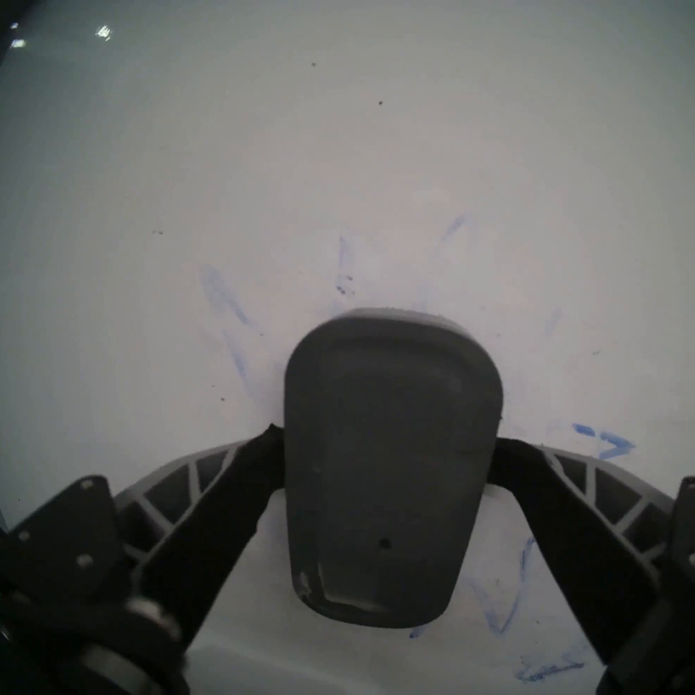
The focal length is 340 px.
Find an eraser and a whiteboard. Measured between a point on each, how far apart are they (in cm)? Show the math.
Eraser: pixel (391, 465), depth: about 9.3 cm
Whiteboard: pixel (387, 170), depth: about 9.0 cm
Offset in the image plane: about 8.1 cm
Depth offset = 9.3 - 9.0 = 0.3 cm
Straight-line distance = sqrt(offset in the image plane^2 + depth offset^2) = sqrt(8.1^2 + 0.3^2) = 8.1 cm
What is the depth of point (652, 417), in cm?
10.7
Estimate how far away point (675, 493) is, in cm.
11.7
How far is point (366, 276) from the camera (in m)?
0.10
